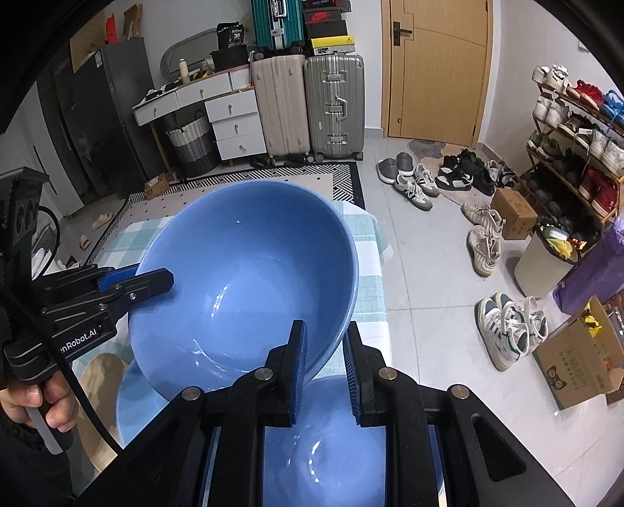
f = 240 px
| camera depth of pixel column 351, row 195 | 1.39 m |
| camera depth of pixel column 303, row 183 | 1.50 m |
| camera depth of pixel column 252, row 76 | 1.15 m |
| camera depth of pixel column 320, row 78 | 1.17 m |
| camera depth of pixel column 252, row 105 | 1.33 m |
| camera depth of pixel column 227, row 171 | 1.74 m |
